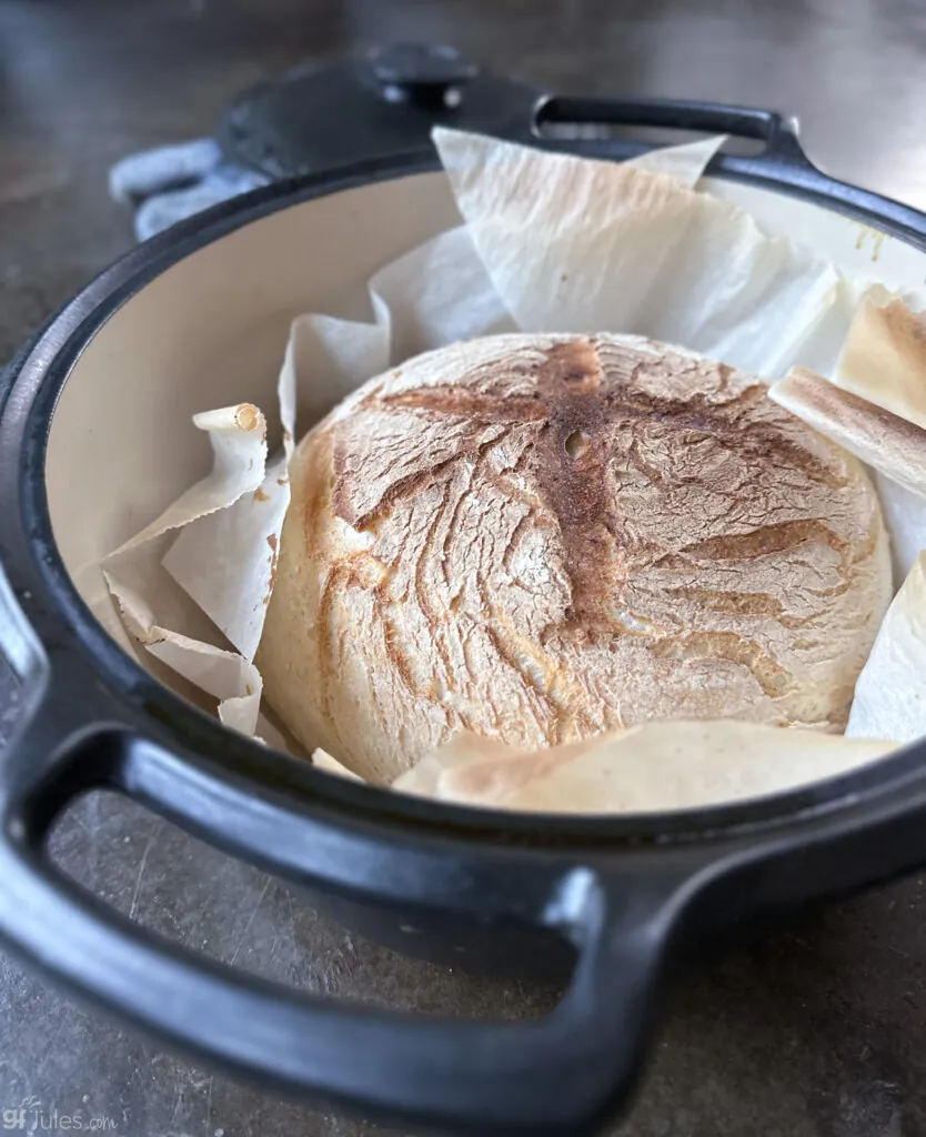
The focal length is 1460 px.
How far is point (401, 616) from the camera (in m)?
0.552
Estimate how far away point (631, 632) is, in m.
0.542
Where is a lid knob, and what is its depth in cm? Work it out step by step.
Location: (421, 73)
Opposite edges: (370, 66), (473, 79)
Size in the image = sqrt((473 - 370)**2 + (79 - 66)**2) = 104 px
Physical size ~ 5.8 cm
Depth = focal length * physical size / size in the image = 1460 * 5.8 / 104 = 81.4 cm
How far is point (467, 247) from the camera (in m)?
0.665
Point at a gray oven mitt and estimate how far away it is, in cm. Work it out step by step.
Location: (177, 183)
Opposite edges: (109, 194), (263, 174)
Size in the image = sqrt((263 - 109)**2 + (194 - 174)**2) = 155 px
Physical size ~ 9.2 cm
Depth = focal length * physical size / size in the image = 1460 * 9.2 / 155 = 86.7 cm
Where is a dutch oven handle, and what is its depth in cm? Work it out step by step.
Location: (680, 121)
Opposite edges: (536, 107), (799, 143)
Size in the image = sqrt((799 - 536)**2 + (143 - 107)**2) = 265 px
Physical size ~ 11.7 cm
Depth = focal length * physical size / size in the image = 1460 * 11.7 / 265 = 64.5 cm
